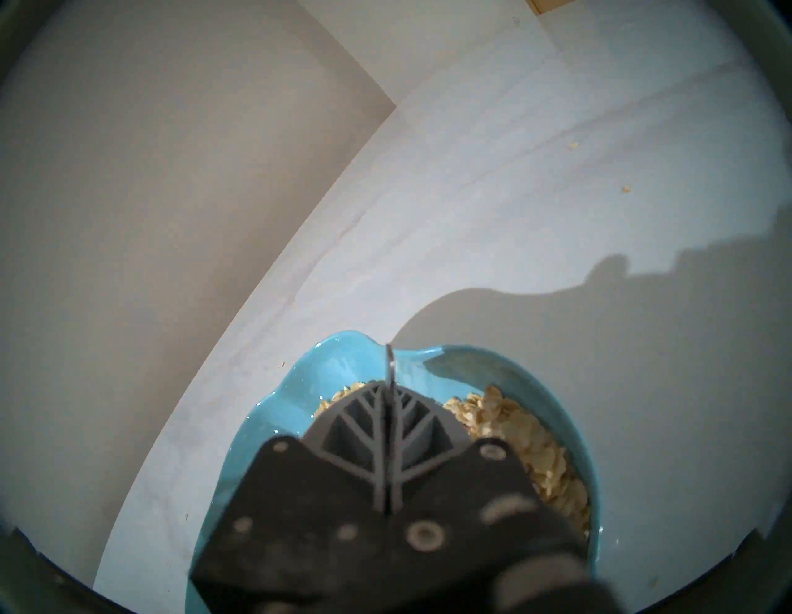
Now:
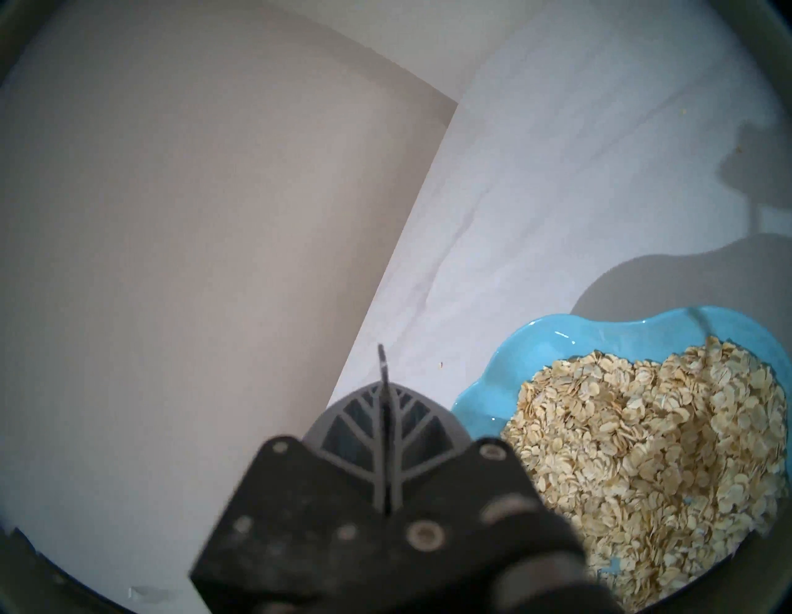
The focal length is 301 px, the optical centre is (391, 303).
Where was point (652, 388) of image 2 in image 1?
hidden
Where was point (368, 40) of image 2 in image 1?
[327, 20]
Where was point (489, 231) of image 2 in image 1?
[368, 235]
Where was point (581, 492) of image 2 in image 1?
hidden
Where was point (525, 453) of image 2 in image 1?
hidden
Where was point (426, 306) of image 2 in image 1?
[294, 300]
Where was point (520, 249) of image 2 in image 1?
[383, 259]
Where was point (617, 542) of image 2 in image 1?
hidden
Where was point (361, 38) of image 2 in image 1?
[320, 15]
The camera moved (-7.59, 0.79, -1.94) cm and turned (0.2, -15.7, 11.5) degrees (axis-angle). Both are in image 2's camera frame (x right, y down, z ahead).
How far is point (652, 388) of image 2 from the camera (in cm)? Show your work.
Match in image 1: hidden, so can't triangulate
Estimated depth ≈ 13.8 cm
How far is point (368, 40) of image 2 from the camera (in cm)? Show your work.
Match in image 1: (327, 20)
Lens distortion: too large to triangulate
Estimated depth ≈ 87.9 cm
